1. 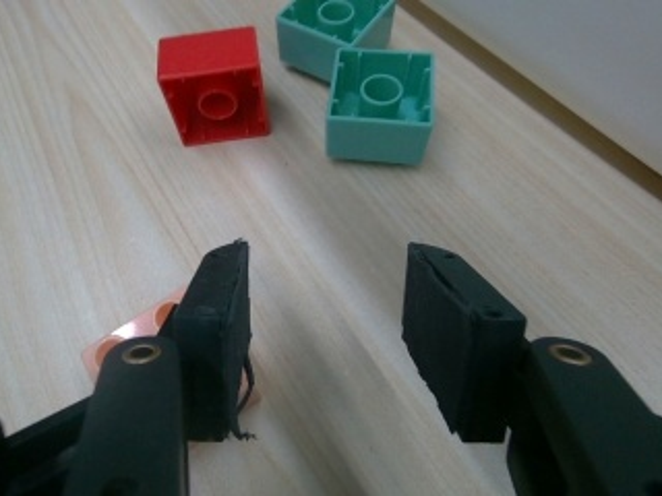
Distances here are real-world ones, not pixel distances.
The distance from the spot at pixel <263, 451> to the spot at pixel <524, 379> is 7.1 cm.
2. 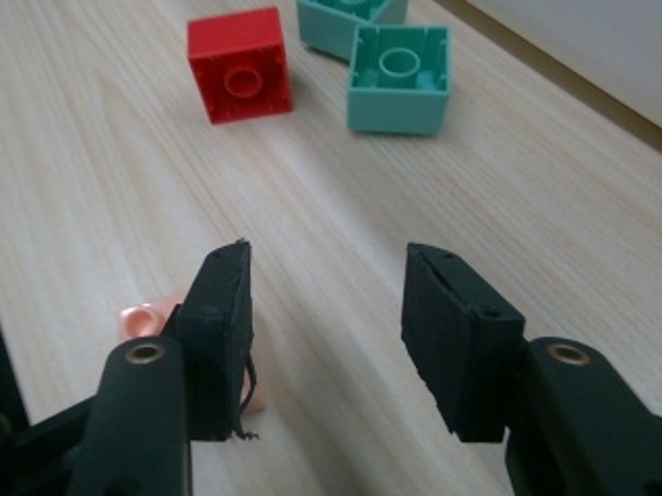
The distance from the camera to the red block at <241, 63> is 14.9 cm.
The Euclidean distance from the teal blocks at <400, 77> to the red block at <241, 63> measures 5.3 cm.
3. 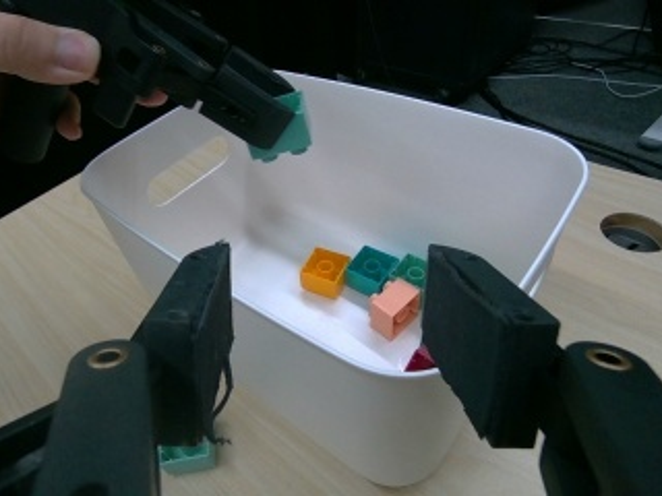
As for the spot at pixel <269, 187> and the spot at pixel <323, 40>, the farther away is the spot at pixel <323, 40>.
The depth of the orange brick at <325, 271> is 36.2 cm.
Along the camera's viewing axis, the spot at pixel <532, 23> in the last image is 211.2 cm out.
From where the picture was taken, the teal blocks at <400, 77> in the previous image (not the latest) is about 14.8 cm away.
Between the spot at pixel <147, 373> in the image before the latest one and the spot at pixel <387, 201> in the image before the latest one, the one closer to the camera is the spot at pixel <147, 373> in the image before the latest one.
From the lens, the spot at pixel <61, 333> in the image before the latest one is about 13.2 cm away.
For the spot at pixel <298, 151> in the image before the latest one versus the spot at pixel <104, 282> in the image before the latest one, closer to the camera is the spot at pixel <104, 282> in the image before the latest one.
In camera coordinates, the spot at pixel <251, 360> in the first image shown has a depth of 12.4 cm.
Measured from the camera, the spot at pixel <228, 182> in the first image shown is 15.1 cm away.
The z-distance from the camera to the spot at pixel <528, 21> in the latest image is 205.3 cm.
